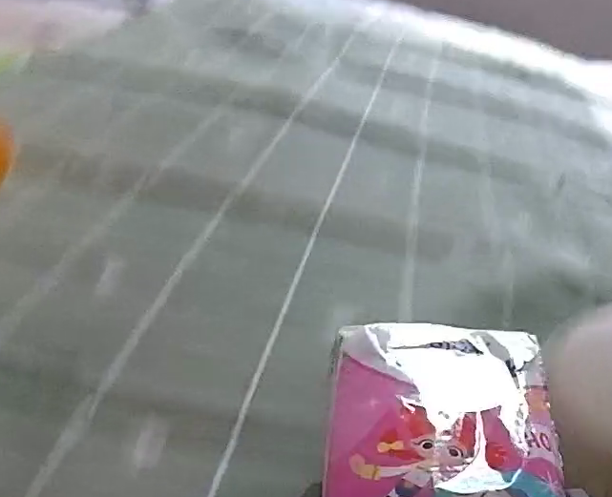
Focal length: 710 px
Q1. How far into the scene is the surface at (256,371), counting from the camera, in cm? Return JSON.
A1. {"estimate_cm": 25.5}

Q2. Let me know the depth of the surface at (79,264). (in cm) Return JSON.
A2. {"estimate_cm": 30.3}

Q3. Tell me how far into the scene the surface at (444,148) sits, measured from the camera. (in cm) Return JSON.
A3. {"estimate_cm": 55.0}

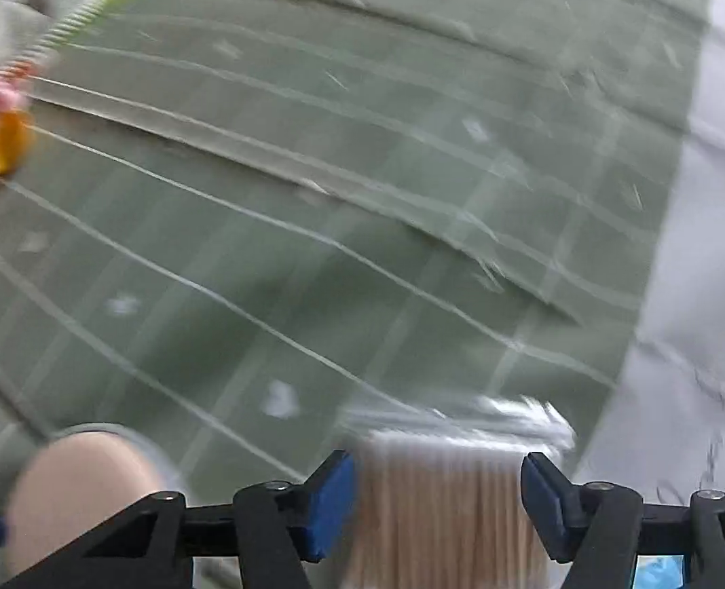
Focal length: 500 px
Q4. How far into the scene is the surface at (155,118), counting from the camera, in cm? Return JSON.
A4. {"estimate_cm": 30.4}

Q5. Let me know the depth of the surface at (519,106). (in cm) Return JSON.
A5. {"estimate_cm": 28.9}

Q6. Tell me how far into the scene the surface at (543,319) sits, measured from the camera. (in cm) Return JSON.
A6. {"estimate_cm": 21.6}

